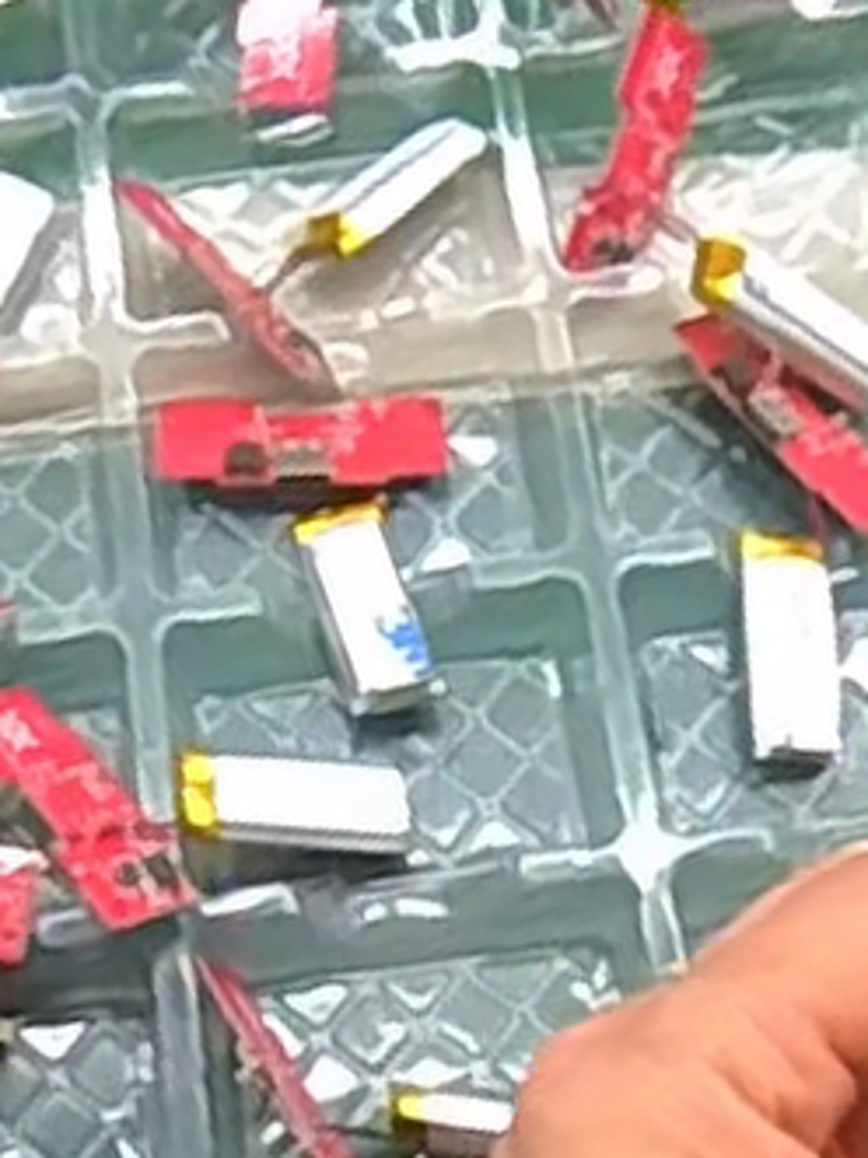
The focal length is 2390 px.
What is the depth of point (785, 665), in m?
0.341
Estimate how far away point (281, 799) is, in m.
0.332
